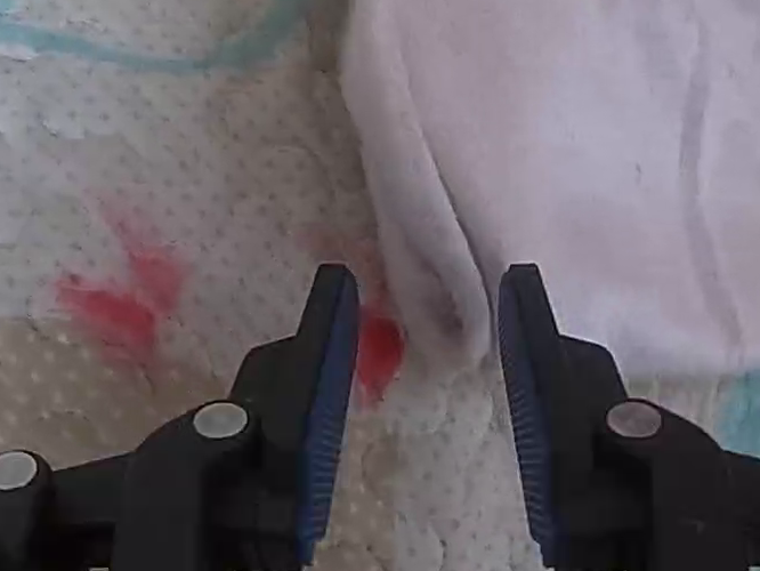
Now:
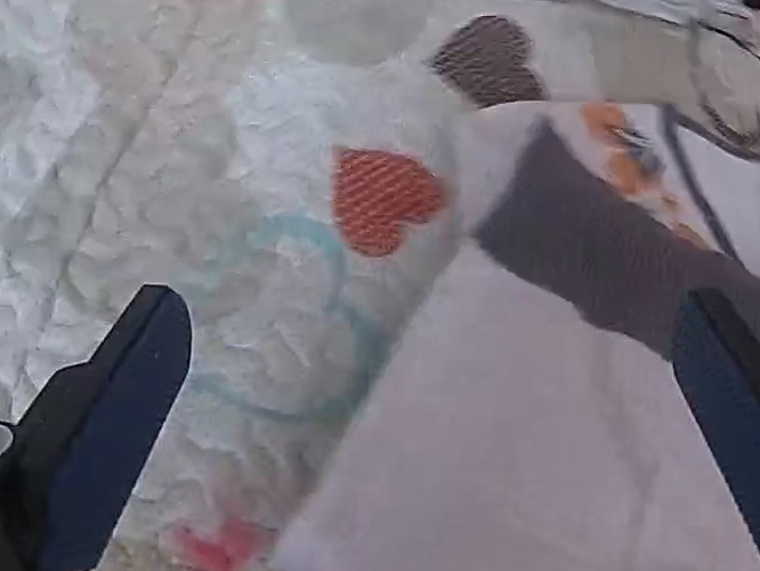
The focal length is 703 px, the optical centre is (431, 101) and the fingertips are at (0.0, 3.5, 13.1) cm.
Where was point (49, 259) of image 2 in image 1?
out of view
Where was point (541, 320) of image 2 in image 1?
out of view
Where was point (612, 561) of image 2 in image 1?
[683, 217]
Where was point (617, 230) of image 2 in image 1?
out of view
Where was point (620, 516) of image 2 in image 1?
[676, 153]
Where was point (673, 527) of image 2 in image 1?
[741, 163]
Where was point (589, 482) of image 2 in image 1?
[630, 108]
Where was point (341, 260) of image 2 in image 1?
out of view
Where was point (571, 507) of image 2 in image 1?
[618, 144]
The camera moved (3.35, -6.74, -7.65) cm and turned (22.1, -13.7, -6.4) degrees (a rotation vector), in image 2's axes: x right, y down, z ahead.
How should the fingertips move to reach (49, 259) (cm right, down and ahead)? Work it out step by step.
Same point in image 1: out of view, so can't triangulate
Depth by eye ≈ 25.1 cm
Right of the camera ≈ -15.6 cm
Down from the camera ≈ 6.4 cm
Offset = (right, down, depth) - fingertips = (-15.6, 6.4, 25.1) - (0.0, 3.5, 13.1) = (-15.6, 2.9, 12.0) cm
Would the fingertips close on that exact spot? no
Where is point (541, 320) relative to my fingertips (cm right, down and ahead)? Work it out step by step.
Same point in image 1: out of view, so can't triangulate
Depth by eye ≈ 27.5 cm
Right of the camera ≈ 4.5 cm
Down from the camera ≈ 8.9 cm
Offset = (right, down, depth) - fingertips = (4.5, 8.9, 27.5) - (0.0, 3.5, 13.1) = (4.5, 5.4, 14.4) cm
Would the fingertips close on that exact spot? no
